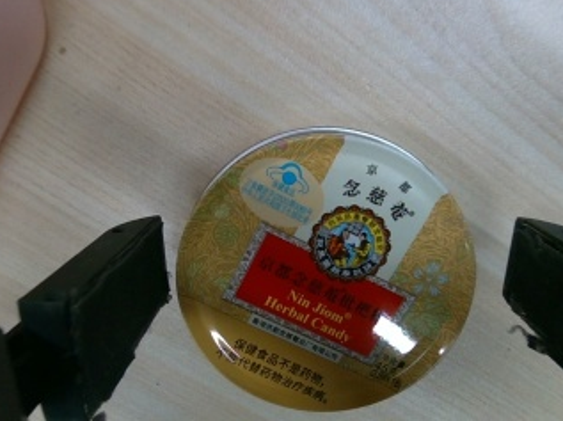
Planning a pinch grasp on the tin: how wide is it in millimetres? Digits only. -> 69
